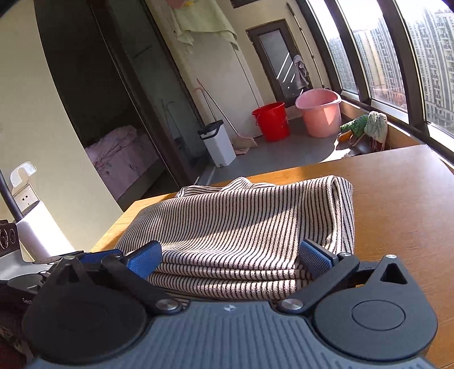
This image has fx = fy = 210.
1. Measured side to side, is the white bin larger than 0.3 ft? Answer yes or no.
Yes
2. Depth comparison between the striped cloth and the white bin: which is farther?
The white bin
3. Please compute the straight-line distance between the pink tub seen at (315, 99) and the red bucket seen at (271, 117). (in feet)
Approximately 1.6 ft
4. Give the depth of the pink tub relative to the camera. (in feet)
Approximately 5.9 ft
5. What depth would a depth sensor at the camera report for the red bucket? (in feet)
Approximately 6.2 ft
